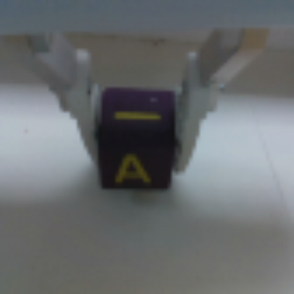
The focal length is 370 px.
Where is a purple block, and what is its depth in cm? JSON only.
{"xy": [134, 134], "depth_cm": 17.0}
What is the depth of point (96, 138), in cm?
17.6
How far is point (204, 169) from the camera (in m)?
0.21
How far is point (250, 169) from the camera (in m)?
0.21
